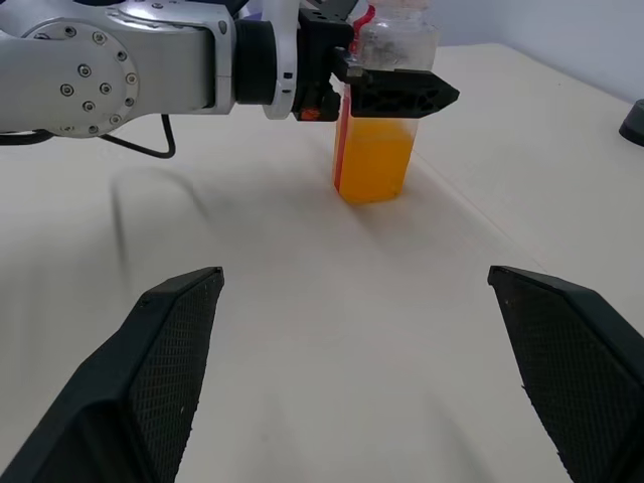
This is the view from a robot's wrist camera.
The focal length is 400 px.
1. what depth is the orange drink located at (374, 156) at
30.6 cm
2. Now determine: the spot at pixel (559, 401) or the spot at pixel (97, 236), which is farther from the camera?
The spot at pixel (97, 236)
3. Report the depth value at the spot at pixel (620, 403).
6.1 cm
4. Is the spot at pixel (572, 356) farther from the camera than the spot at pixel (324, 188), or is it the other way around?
The spot at pixel (324, 188)
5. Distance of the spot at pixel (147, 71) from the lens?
21.1 cm
